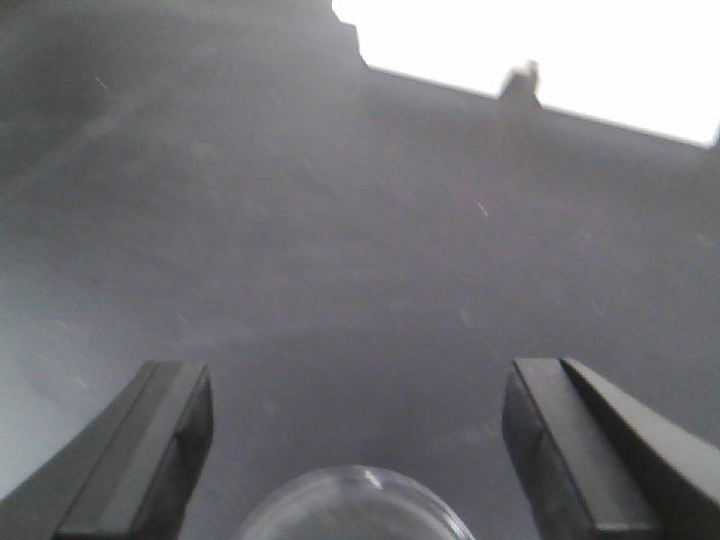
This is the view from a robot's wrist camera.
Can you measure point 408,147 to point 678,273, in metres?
Around 0.197 metres.
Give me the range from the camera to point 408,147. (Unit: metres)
Around 0.419 metres.
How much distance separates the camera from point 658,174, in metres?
Around 0.388 metres.
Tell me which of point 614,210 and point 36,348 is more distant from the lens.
Point 614,210.
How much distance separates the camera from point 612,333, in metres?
Around 0.305 metres.
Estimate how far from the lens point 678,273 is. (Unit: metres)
Around 0.331 metres.
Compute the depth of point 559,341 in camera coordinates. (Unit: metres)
Around 0.303 metres.
